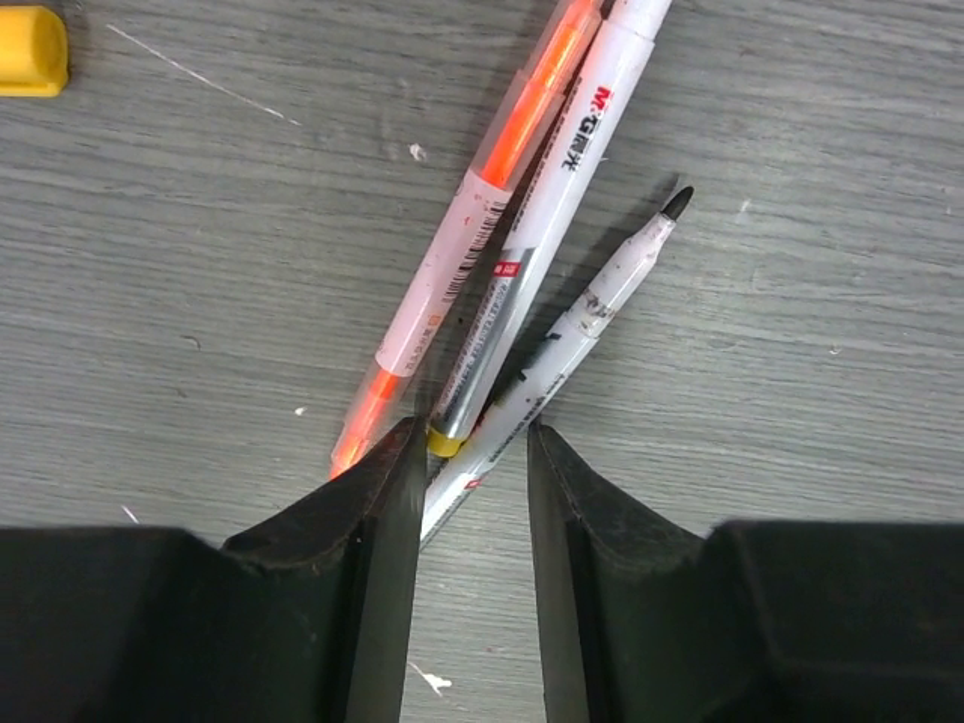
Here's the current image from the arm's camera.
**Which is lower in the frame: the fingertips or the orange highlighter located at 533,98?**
the fingertips

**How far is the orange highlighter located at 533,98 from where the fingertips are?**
7.9 cm

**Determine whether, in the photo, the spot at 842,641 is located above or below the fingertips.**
below

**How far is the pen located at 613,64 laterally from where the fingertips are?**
2.5 cm to the right

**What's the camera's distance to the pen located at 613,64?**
10.3 cm

